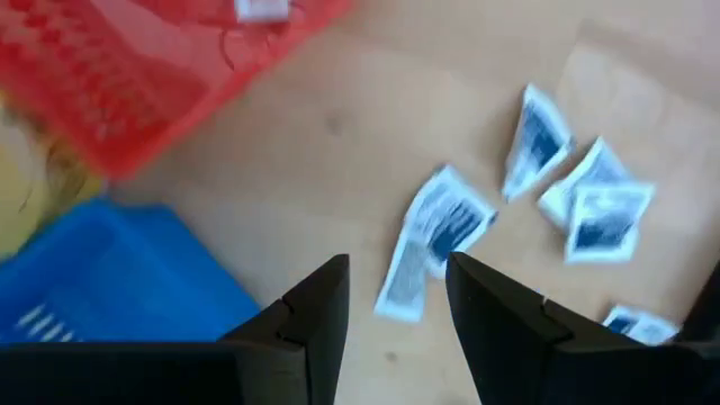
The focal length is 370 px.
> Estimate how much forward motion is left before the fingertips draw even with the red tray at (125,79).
about 8 cm
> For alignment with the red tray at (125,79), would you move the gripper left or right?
left
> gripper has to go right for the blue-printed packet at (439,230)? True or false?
true
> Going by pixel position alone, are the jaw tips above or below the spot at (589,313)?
above
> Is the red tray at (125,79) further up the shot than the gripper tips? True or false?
true
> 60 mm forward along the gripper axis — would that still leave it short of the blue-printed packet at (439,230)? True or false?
true
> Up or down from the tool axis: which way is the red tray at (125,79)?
up
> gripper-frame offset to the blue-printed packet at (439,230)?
right by 3 cm / down by 3 cm / forward by 10 cm
